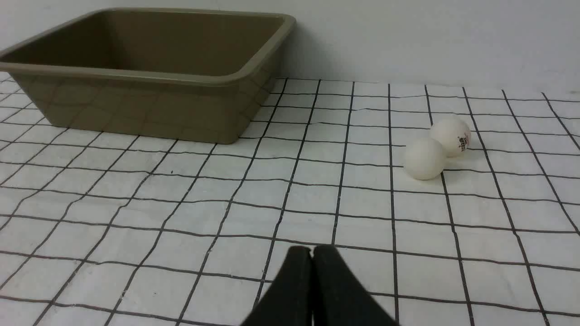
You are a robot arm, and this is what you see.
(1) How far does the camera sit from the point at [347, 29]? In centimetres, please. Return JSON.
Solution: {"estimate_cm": 54.5}
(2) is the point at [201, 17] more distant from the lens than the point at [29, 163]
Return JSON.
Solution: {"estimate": true}
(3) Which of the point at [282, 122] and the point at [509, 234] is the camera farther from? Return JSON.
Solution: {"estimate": "point at [282, 122]"}
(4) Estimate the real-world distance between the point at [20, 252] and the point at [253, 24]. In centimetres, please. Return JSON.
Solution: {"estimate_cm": 37.4}
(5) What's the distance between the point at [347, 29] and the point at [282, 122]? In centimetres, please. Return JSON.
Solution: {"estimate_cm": 16.5}
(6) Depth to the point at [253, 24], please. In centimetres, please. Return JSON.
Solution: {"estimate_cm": 54.3}
